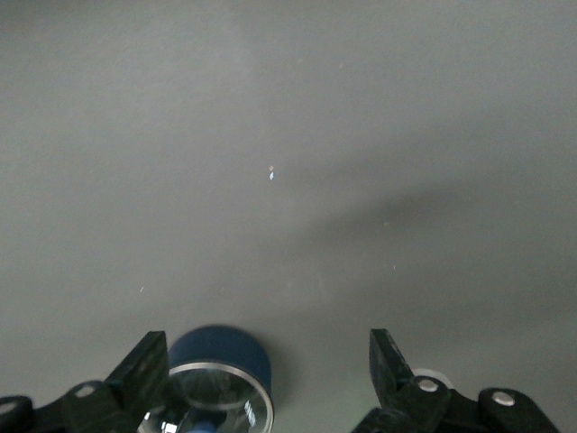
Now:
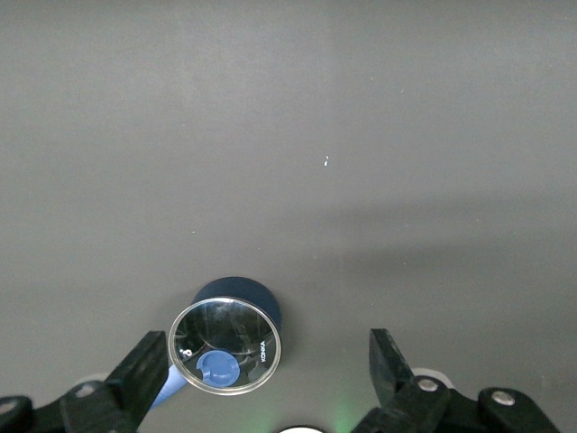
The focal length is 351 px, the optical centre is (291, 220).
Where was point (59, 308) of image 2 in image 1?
hidden
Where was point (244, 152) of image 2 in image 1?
[173, 185]
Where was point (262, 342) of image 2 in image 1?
[247, 401]
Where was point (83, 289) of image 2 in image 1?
[40, 377]
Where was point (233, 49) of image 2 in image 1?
[122, 65]
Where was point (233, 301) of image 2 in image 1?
[203, 367]
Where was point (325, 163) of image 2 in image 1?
[272, 175]
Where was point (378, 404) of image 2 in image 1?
on the gripper
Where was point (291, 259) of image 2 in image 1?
[263, 292]
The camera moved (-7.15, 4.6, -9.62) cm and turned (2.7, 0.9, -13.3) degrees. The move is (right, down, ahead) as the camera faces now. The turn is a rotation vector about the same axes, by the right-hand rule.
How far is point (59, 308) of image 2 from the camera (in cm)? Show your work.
Match in image 1: hidden, so can't triangulate
Depth by eye ≈ 61.6 cm
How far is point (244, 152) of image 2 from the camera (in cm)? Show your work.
Match in image 1: (173, 185)
Lens distortion: small
Without the rotation = (173, 185) rotated by (-2.7, -0.9, 13.3) degrees = (177, 175)
Disparity in x = 177 − 244 = -67 px
Pixels from centre = 177 − 291 = -114 px
Depth = (focal length × move right − pixels from centre × move ahead) / disparity = (351 × (-7.15) − (-114) × (-9.62)) / (-67) = (-2509.65 − 1096.68) / (-67) = -3606.33 / (-67) = 53.8 cm
